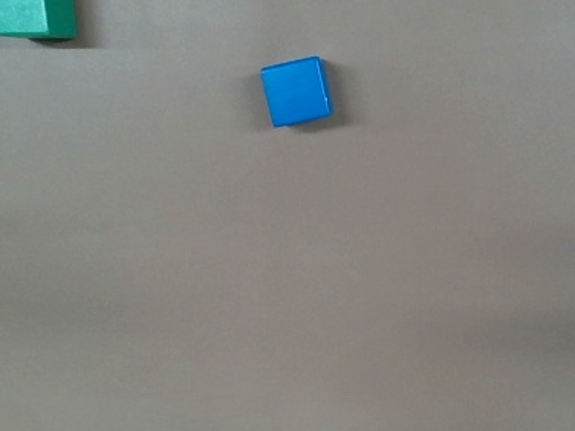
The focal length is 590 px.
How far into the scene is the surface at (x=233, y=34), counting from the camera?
54.4 cm.
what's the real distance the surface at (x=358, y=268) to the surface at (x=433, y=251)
7.4 cm.
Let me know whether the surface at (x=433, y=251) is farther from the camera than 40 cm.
Yes.
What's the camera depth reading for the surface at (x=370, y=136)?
54.7 cm.
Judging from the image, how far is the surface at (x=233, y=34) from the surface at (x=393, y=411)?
40.5 cm.
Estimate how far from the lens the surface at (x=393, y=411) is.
60.4 cm.
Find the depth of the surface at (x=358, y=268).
57.6 cm.
